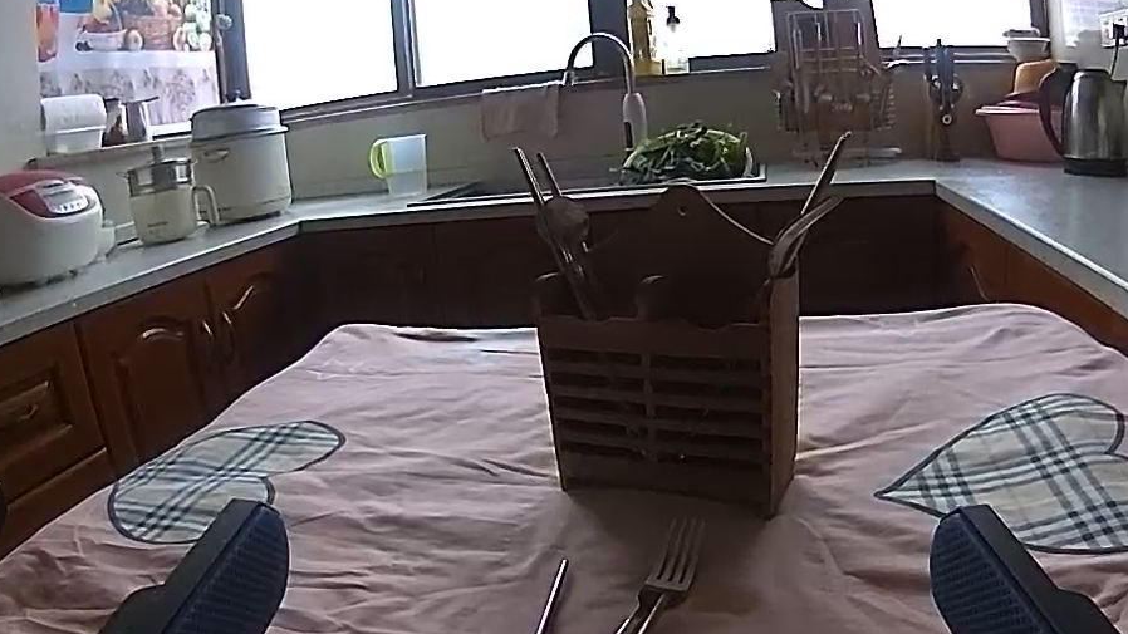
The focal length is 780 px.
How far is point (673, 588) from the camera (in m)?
0.364
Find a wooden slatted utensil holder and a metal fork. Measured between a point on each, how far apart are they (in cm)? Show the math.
Wooden slatted utensil holder: pixel (675, 397), depth ≈ 44.0 cm
Metal fork: pixel (667, 584), depth ≈ 36.7 cm
Offset in the image plane ≈ 8.6 cm
Depth offset = 44.0 − 36.7 = 7.3 cm
Distance = √(offset in the image plane² + depth offset²) = √(8.6² + 7.3²) = 11.3 cm
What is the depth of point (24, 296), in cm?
109.9
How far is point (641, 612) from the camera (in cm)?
34.7
